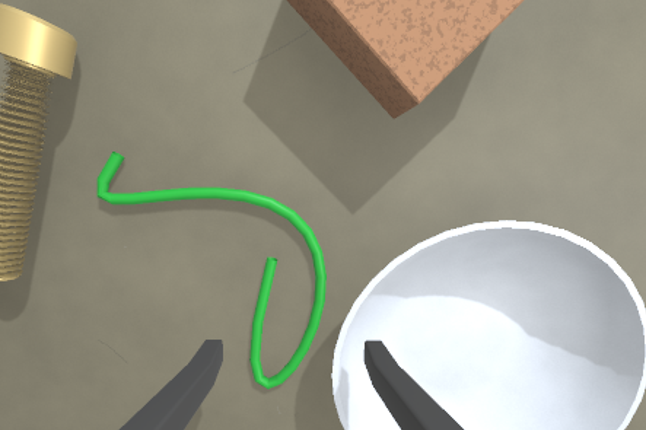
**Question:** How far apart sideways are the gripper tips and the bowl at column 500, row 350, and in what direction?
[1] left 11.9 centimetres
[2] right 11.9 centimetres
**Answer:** 2

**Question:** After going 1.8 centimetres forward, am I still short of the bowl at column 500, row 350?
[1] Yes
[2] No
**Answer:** 1

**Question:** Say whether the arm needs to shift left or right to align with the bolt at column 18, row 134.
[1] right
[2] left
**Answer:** 2

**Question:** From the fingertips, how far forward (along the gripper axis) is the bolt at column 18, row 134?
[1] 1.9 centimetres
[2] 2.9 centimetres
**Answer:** 2

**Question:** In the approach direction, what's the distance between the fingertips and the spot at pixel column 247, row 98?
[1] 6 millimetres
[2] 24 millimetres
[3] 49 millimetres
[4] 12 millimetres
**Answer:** 3

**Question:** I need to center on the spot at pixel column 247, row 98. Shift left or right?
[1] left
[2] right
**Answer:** 1

